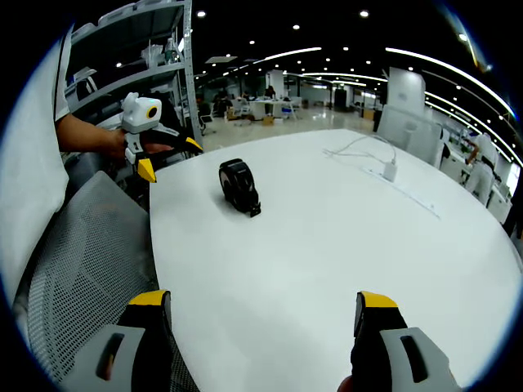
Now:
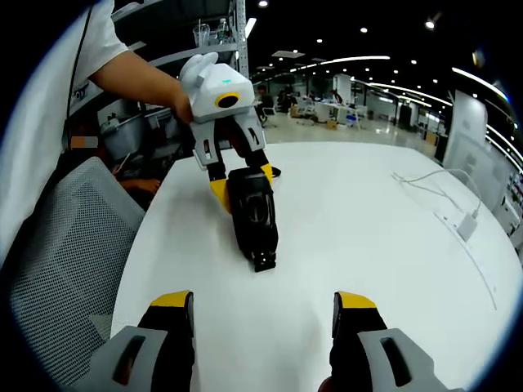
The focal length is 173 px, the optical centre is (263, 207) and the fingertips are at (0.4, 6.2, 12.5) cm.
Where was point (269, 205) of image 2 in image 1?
[250, 176]
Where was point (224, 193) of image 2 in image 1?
[221, 177]
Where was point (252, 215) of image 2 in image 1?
[243, 183]
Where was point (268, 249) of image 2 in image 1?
[254, 202]
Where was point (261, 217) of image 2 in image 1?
[250, 182]
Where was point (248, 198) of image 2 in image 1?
[240, 172]
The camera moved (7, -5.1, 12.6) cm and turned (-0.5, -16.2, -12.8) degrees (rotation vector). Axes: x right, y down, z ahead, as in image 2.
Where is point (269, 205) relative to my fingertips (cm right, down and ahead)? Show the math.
In image 1: (250, 176)
Lens distortion: small
With the camera's turn undone = (250, 176) rotated by (0.5, 16.2, 12.8) degrees = (307, 177)
Disparity in x = 307 − 269 = 38 px
Pixels from centre = 307 − 263 = 44 px
Depth = (focal length × move right − pixels from centre × move ahead) / disparity = (173 × 7 − 44 × 12.6) / 38 = (1211 − 554.4) / 38 = 656.6 / 38 = 17.3 cm
Right of the camera = (x − centre x) × depth / focal length = (269 − 263) × 17.3 / 173 = 0.6 cm
Down from the camera = (y − centre y) × depth / focal length = (205 − 207) × 17.3 / 173 = -0.2 cm
From the fingertips = (right, down, depth) − fingertips = (0.6, -0.2, 17.3) − (0.4, 6.2, 12.5) = (0.2, -6.4, 4.8) cm
Between the fingers? no
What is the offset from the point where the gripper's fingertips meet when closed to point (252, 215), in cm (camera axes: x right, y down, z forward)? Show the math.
In image 1: (243, 183)
Lens distortion: small
With the camera's turn undone = (243, 183) rotated by (0.5, 16.2, 12.8) degrees = (298, 183)
Disparity in x = 298 − 252 = 46 px
Pixels from centre = 298 − 263 = 35 px
Depth = (focal length × move right − pixels from centre × move ahead) / disparity = (173 × 7 − 35 × 12.6) / 46 = (1211 − 441) / 46 = 770 / 46 = 16.7 cm
Right of the camera = (x − centre x) × depth / focal length = (252 − 263) × 16.7 / 173 = -1.1 cm
Down from the camera = (y − centre y) × depth / focal length = (215 − 207) × 16.7 / 173 = 0.8 cm
From the fingertips = (right, down, depth) − fingertips = (-1.1, 0.8, 16.7) − (0.4, 6.2, 12.5) = (-1.5, -5.4, 4.2) cm
Between the fingers? no
